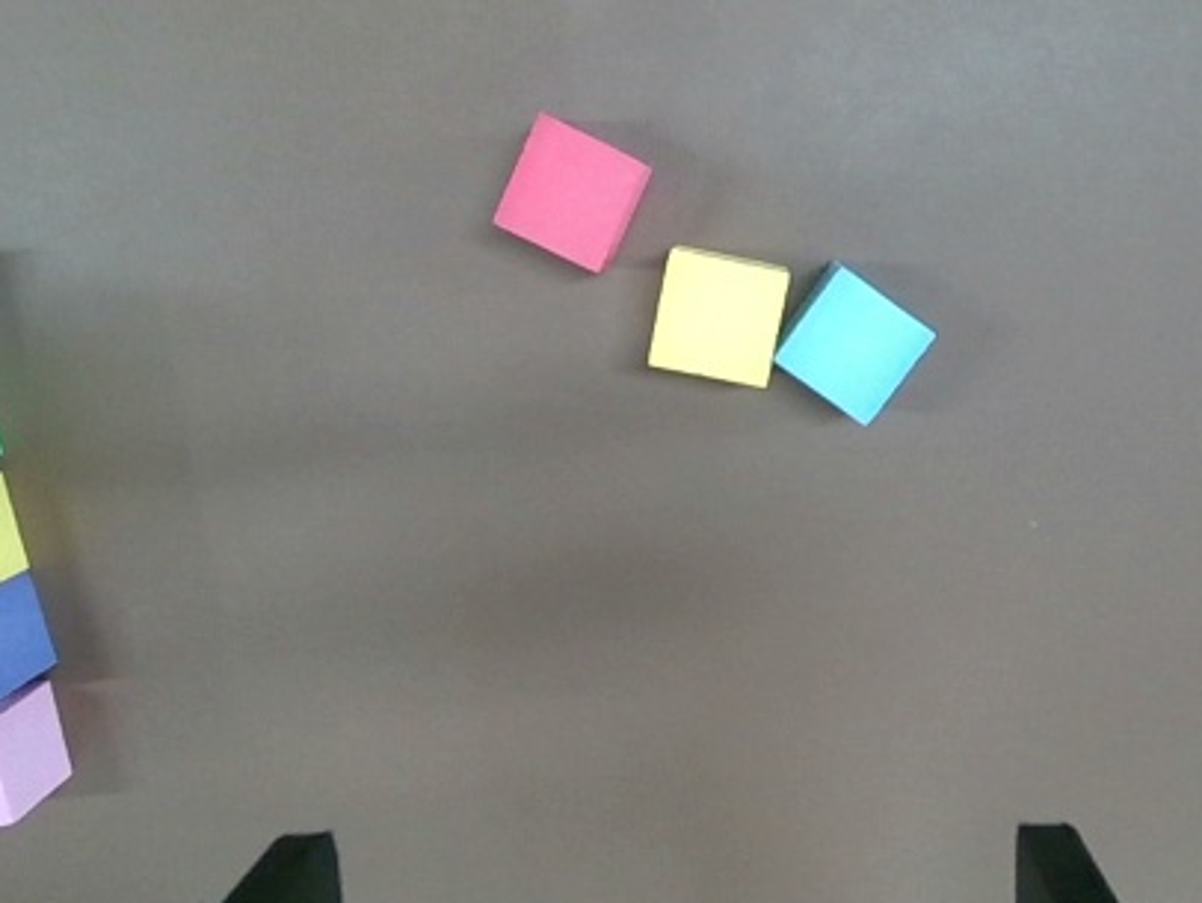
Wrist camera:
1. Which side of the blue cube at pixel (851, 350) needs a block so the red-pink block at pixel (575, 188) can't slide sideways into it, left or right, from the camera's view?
Left.
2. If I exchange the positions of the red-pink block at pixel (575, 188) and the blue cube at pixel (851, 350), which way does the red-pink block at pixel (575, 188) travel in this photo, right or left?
Right.
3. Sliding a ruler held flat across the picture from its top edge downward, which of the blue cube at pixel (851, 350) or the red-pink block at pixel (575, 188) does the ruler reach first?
The red-pink block.
